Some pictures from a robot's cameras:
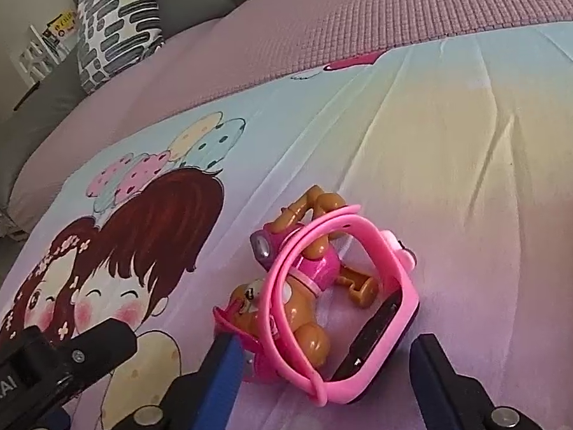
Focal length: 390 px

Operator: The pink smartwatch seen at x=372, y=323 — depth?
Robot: 126 mm
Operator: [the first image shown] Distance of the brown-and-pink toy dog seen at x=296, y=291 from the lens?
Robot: 134 mm
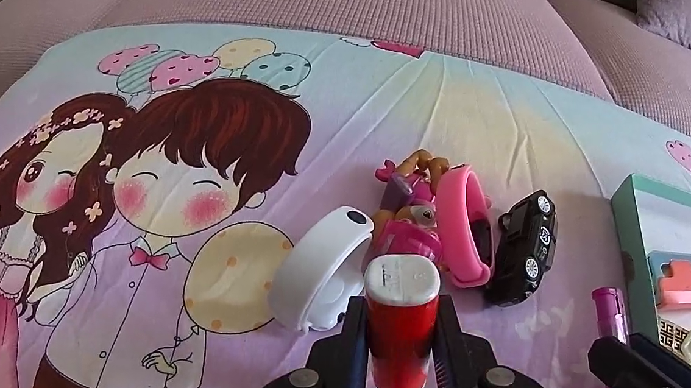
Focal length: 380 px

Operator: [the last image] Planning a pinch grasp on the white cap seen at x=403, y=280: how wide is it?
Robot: 20 mm
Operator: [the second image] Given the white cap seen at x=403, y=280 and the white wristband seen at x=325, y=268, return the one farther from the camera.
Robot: the white wristband
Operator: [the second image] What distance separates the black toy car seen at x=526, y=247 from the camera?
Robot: 187 mm
